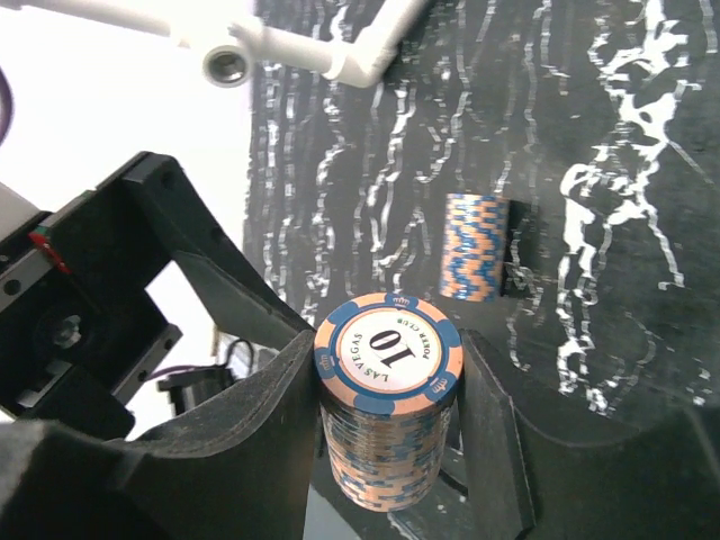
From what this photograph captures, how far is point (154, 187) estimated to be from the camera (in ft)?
0.68

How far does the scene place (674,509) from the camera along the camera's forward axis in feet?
0.12

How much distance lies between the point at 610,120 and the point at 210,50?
264 mm

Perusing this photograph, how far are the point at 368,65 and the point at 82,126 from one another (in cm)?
49.4

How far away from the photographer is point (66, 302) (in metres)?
0.20

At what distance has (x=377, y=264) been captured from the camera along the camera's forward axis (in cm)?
45.4

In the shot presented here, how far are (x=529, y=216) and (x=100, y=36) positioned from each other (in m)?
0.69

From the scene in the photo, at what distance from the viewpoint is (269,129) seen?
67.5 cm

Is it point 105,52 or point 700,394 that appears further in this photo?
point 105,52

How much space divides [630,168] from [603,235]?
1.51 inches

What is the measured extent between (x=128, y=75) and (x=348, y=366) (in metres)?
0.76

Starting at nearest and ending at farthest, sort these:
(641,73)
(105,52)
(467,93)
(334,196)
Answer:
(641,73), (467,93), (334,196), (105,52)

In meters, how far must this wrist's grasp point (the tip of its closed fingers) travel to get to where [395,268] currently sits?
0.28

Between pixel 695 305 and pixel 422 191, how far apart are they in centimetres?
22.3

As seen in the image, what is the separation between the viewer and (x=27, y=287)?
0.19 meters

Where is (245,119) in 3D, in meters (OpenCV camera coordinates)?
(-0.170, -0.226, 0.750)

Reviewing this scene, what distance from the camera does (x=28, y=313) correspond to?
191 mm

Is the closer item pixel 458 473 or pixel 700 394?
pixel 700 394

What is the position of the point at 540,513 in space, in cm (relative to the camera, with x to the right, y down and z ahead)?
(2.5, 3.3, 6.4)

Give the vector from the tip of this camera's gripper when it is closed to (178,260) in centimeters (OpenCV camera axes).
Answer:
(-9.5, -2.5, 8.8)

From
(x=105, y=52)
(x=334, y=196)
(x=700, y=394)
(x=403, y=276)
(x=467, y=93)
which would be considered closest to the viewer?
(x=700, y=394)

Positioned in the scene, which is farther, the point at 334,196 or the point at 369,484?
the point at 334,196

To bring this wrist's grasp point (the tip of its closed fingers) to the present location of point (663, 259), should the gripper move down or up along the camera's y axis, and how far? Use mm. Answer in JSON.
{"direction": "up", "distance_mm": 26}

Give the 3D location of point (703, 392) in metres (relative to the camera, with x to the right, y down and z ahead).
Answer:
(0.163, 0.058, 0.218)

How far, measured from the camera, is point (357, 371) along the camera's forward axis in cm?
12.5

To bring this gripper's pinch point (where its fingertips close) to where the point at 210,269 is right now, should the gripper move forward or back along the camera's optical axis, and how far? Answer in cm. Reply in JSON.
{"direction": "forward", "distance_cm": 7.7}

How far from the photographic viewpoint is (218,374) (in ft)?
1.84
